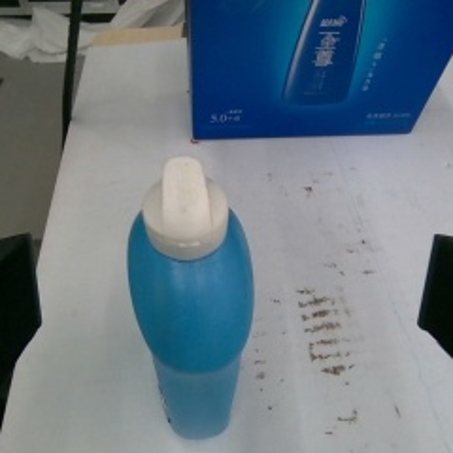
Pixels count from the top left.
<question>width check, the white cap vs 2 cm: is it wider
a: No
b: Yes</question>
<answer>b</answer>
<question>Distance of the blue box from the lens?
a: 38.8 cm
b: 118.2 cm
c: 56.2 cm
d: 81.5 cm</question>
<answer>a</answer>
<question>The white cap near [185, 208] is how far from the blue plastic bottle near [189, 261]? Use cm.</question>
<answer>2.2 cm.</answer>
<question>Depth of the white cap from the viewer?
a: 14.6 cm
b: 6.1 cm
c: 4.0 cm
d: 9.5 cm</question>
<answer>a</answer>
